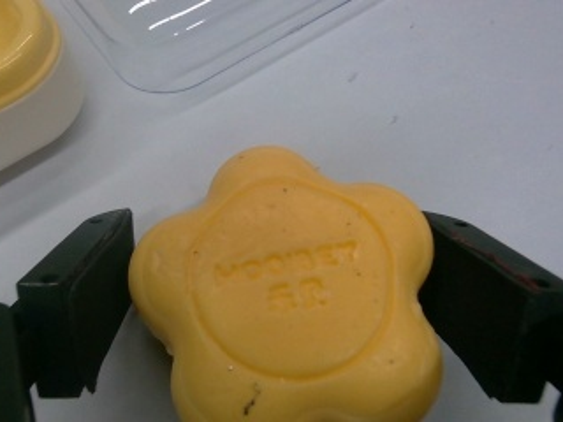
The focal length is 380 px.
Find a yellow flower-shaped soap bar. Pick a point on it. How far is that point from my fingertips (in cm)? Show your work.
Where the fingertips would meet: pixel (266, 236), depth ≈ 11.4 cm
Yellow flower-shaped soap bar: pixel (278, 275), depth ≈ 6.3 cm
Ahead = object depth − fingertip depth = 6.3 − 11.4 = -5.1 cm
Right of the fingertips ≈ -0.2 cm
Down from the fingertips ≈ 0.3 cm
Straight-line distance = √(ahead² + right² + down²) = √((-5.1)² + (-0.2)² + 0.3²) = 5.1 cm
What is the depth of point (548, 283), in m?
0.06
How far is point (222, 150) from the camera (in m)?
0.12
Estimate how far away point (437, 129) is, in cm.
12.5
